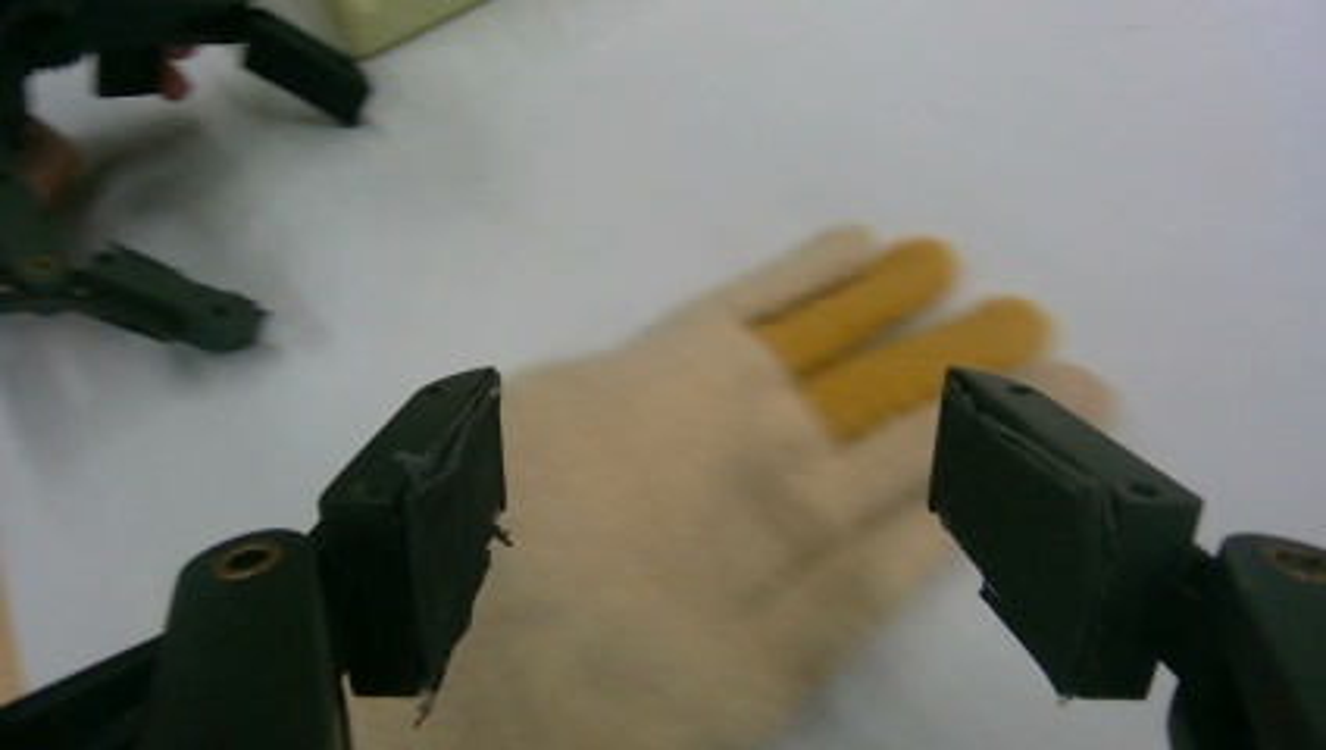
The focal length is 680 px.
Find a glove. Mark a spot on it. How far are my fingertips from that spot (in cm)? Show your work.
Where the fingertips would meet: at (715, 414), depth: about 11.2 cm
Glove: at (730, 535), depth: about 15.7 cm
Forward = object depth - fingertip depth = 15.7 - 11.2 = 4.5 cm
Right of the fingertips: about 0.7 cm
Down from the fingertips: about 3.1 cm
Straight-line distance = sqrt(forward^2 + right^2 + down^2) = sqrt(4.5^2 + 0.7^2 + 3.1^2) = 5.5 cm
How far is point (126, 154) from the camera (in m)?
0.246
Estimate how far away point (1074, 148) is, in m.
0.210
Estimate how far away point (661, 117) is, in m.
0.233
